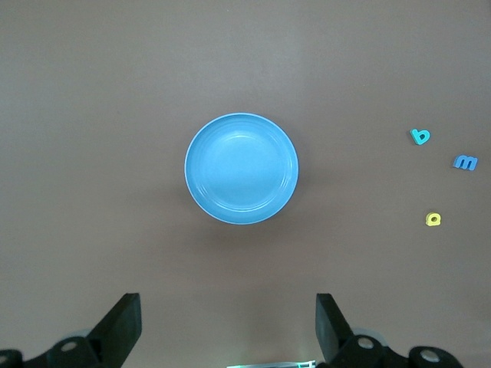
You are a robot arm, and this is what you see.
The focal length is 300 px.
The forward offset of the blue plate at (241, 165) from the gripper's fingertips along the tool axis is 37.8 centimetres.
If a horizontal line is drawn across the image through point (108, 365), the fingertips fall above it.
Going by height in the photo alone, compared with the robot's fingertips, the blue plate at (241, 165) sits higher.
